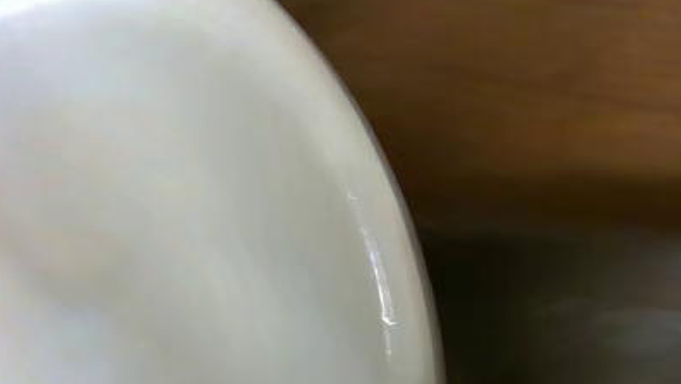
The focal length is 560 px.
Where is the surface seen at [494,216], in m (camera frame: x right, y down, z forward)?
(0.034, 0.005, 0.120)

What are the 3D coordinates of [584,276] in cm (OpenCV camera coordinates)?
(5.1, 1.8, 11.1)

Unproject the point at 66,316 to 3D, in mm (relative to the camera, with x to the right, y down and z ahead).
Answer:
(-65, 30, 141)

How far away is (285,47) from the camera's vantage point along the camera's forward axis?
13.9 cm

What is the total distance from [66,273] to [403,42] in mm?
99

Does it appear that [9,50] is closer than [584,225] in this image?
No

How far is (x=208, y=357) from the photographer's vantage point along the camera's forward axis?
128mm

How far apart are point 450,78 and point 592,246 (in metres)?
0.050

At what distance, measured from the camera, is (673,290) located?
104 millimetres

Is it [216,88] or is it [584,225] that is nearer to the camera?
[584,225]

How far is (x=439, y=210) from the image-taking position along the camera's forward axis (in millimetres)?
125

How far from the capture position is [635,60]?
113 mm

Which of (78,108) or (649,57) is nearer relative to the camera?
(649,57)

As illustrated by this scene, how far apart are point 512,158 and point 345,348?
0.055m

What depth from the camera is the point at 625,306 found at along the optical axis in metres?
0.107

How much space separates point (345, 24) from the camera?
0.142 meters

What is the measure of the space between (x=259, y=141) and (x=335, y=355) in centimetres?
5.0

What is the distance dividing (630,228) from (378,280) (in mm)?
53

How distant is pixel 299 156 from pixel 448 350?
0.054 m

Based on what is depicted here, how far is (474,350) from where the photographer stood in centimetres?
11.8

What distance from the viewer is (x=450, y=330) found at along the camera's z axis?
0.121m
